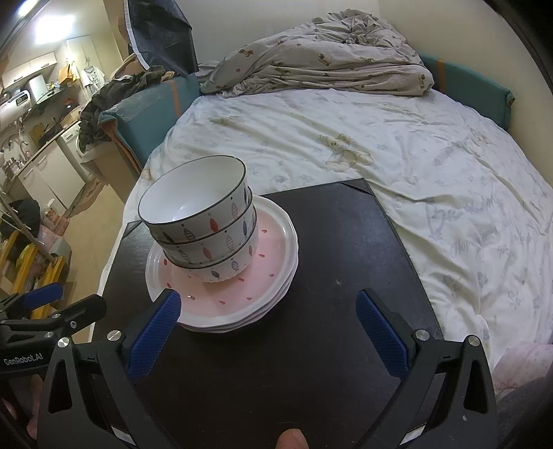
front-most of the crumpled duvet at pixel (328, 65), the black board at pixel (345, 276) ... The black board.
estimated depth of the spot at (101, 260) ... 101.9 cm.
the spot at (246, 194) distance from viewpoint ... 18.5 cm.
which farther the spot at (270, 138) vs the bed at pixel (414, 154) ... The spot at (270, 138).
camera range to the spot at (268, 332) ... 21.4 cm.
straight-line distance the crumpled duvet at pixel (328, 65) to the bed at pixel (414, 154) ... 71.6 cm.
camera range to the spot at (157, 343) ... 7.7 cm.
